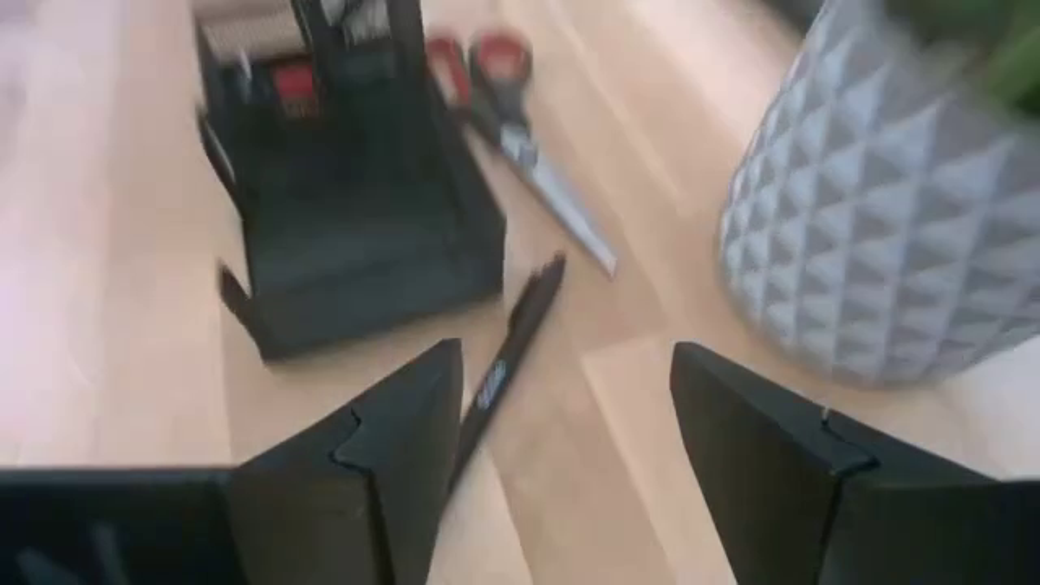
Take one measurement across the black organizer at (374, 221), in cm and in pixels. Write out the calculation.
True size ≈ 11.9 cm
Edges: (226, 189), (469, 152)
Apparent size = √((469 - 226)² + (189 - 152)²) = 246 px
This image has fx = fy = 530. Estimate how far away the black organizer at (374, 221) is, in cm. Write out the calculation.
Depth = focal length × true size / apparent size = 530 × 11.9 / 246 = 25.6 cm
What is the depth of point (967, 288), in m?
0.159
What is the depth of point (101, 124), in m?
0.281
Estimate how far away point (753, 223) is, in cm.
21.5
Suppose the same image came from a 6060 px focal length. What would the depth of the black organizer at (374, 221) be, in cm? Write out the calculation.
Depth = focal length × true size / apparent size = 6060 × 11.9 / 246 = 293.1 cm
